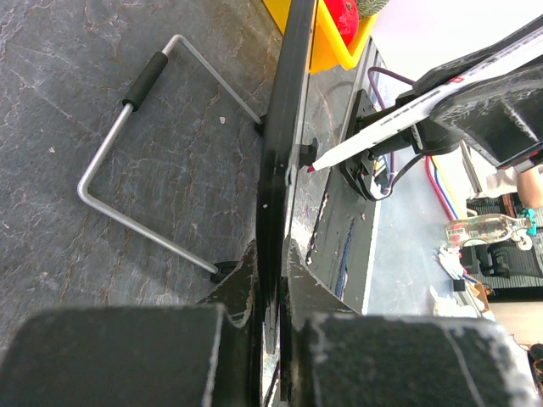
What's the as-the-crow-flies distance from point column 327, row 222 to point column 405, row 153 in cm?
39.9 cm
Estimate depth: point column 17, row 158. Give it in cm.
16.1 cm
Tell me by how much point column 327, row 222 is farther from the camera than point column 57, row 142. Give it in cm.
20.4 cm
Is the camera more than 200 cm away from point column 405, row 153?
no
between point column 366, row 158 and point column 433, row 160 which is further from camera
point column 433, row 160
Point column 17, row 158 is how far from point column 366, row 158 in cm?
41.6 cm
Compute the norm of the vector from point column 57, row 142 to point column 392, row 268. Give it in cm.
45.7 cm
